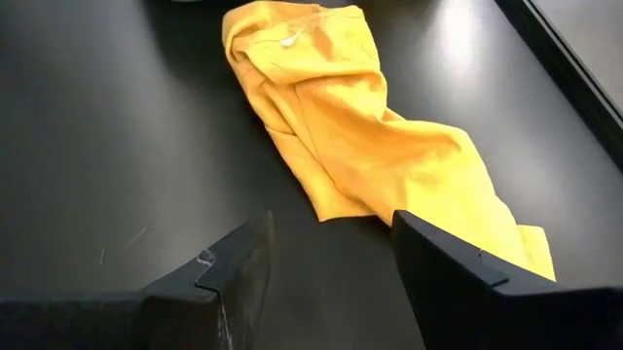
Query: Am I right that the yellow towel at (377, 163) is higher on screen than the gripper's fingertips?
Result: Yes.
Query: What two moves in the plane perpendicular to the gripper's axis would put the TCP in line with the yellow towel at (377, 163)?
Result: Right: 4.4 cm, then down: 2.6 cm.
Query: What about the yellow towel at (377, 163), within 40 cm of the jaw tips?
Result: Yes.
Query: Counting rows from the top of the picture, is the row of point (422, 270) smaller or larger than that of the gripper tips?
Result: Larger.
